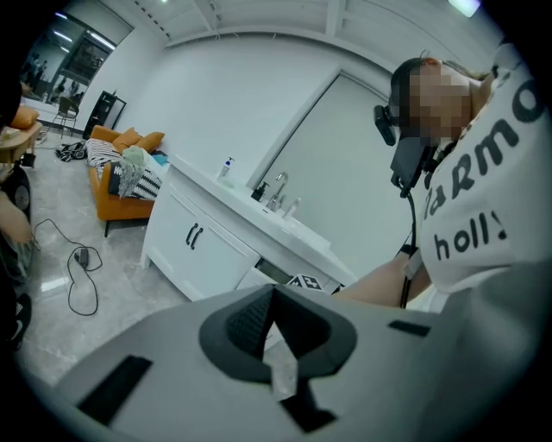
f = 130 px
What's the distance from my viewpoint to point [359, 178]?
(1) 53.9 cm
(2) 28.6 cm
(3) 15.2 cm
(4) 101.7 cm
4

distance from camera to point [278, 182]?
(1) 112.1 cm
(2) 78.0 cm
1

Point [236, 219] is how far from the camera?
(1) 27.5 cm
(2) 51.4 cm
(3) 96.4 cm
2

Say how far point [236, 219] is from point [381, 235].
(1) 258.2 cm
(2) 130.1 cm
2

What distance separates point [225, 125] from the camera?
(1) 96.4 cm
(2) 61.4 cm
1

